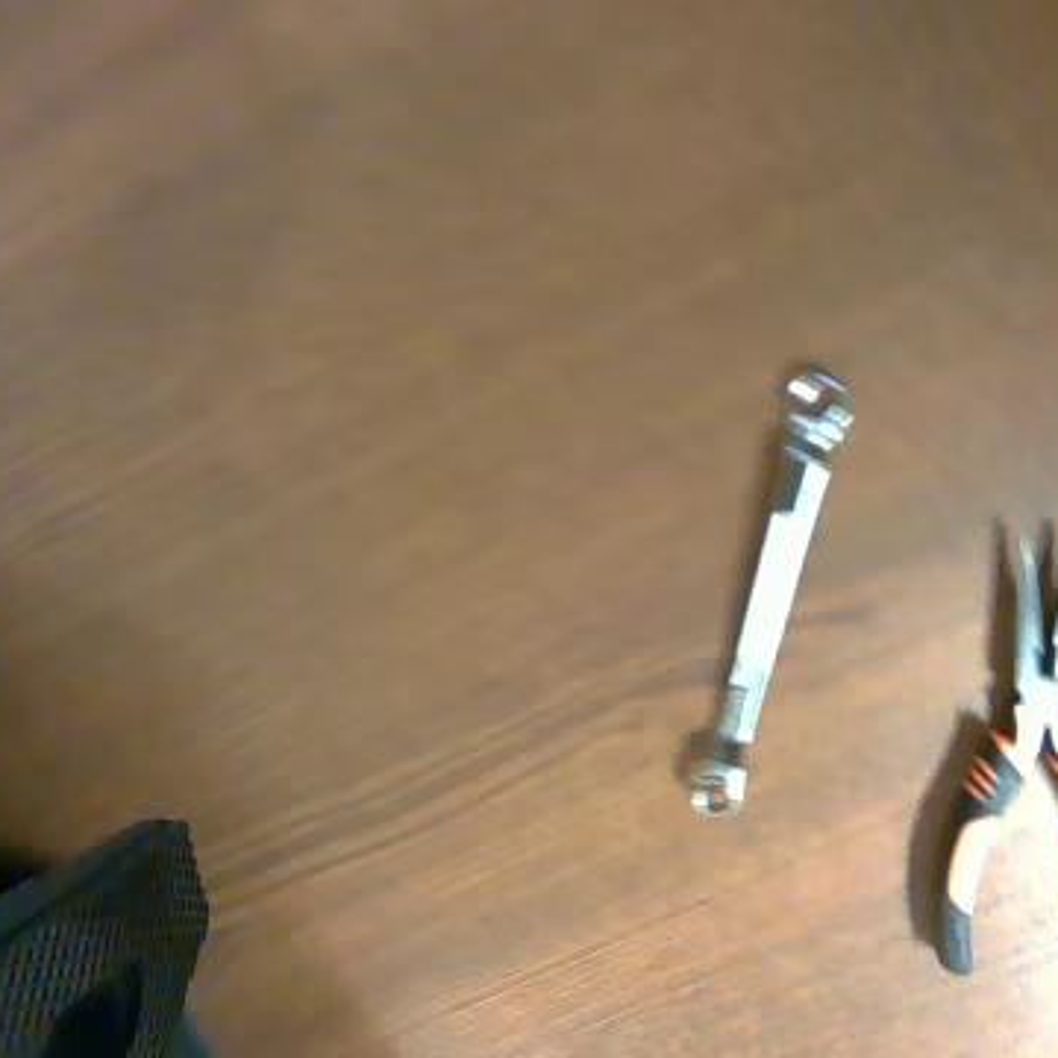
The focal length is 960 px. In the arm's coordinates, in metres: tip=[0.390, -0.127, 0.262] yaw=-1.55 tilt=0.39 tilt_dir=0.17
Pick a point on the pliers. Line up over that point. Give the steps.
Pliers: pixel (1041, 736)
Where the gripper would land: (706, 590)
Error right in the image ~ 0.126 m
Error up in the image ~ -0.054 m
Image right, in the arm's axes = (cos(yaw), sin(yaw)) = (cos(-1.55), sin(-1.55)) = (0.021, -1.000)
Image up, in the arm's axes = (-sin(yaw), cos(yaw)) = (1.000, 0.021)
Move = error right * image right + error up * image up = 0.126 * (0.021, -1.000) + (-0.054) * (1.000, 0.021) = (-0.051, -0.127) m
New position = tip + move = (0.390, -0.127) + (-0.051, -0.127) = (0.339, -0.254) m
Distance to move = sqrt((-0.051)**2 + (-0.127)**2) = 0.137 m
Lined up before the move (within 0.02 m)? 0.137 >= 0.02, so no
